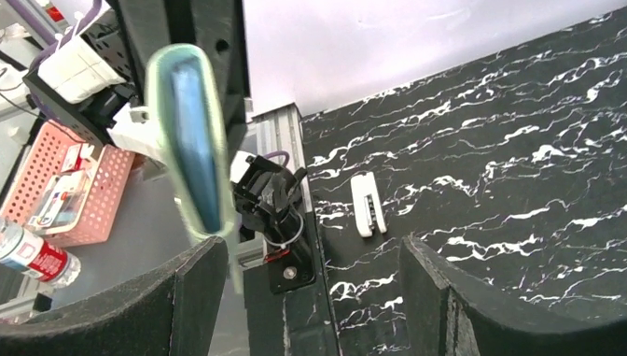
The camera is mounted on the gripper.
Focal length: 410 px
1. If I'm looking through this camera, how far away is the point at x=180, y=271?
approx. 105 mm
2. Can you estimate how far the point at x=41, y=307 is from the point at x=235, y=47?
approx. 703 mm
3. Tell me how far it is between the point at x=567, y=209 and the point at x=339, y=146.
approx. 373 mm
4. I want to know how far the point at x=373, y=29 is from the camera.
approx. 739 mm
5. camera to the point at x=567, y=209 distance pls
approx. 510 mm
